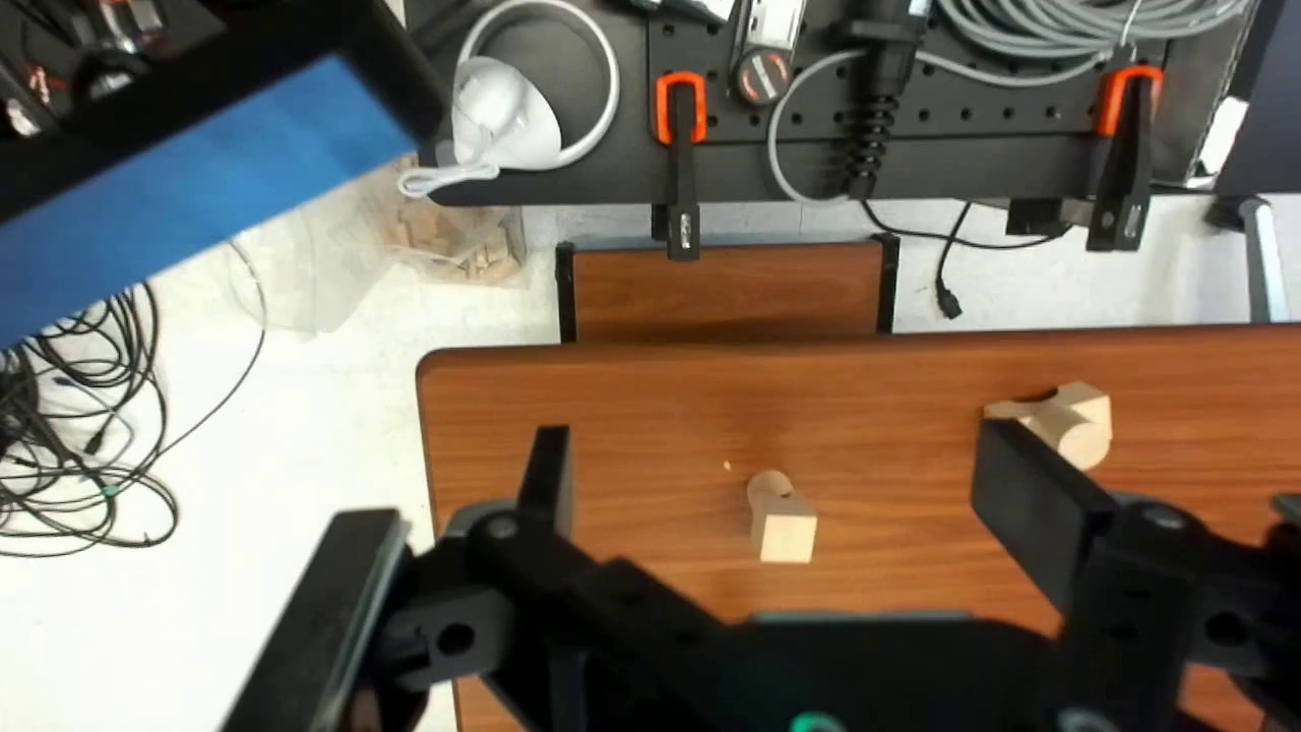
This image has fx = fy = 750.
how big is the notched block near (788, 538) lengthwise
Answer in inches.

2.4 in

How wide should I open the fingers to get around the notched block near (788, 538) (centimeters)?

4.0 cm

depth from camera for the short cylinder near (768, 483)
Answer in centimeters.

47.7 cm

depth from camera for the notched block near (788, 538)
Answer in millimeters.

448 mm

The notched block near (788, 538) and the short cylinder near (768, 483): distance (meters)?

0.042 m

